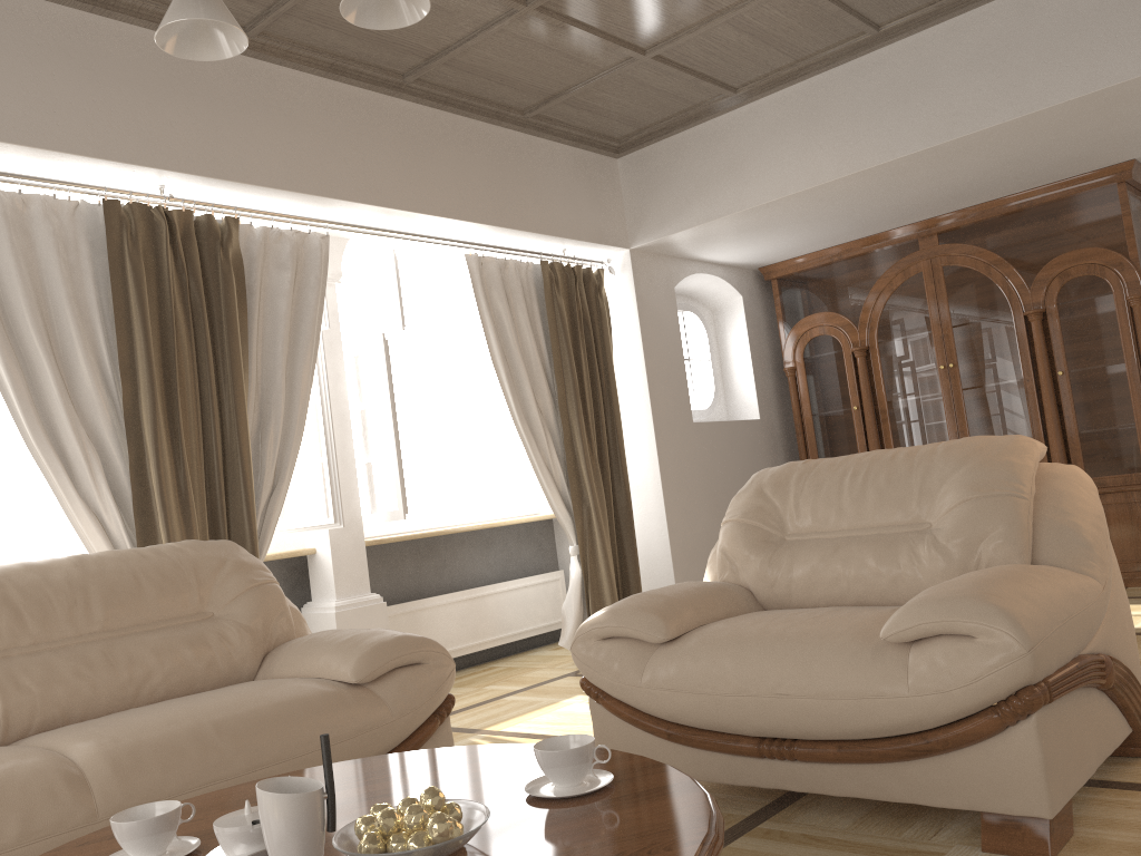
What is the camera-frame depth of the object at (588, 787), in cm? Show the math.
Edges: (525, 790), (613, 778)
Actual size across the view ≈ 14.9 cm
Apparent size = √((613 − 525)² + (790 − 778)²) = 89 px
Focal length ≈ 990 px
Distance from the camera = focal length × actual size / apparent size = 990 × 14.9 / 89 = 165.7 cm
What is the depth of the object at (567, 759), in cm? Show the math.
Edges: (534, 753), (610, 753)
Actual size across the view ≈ 12.6 cm
Apparent size = 610 − 534 = 76 px
Distance from the camera = focal length × actual size / apparent size = 990 × 12.6 / 76 = 164.1 cm
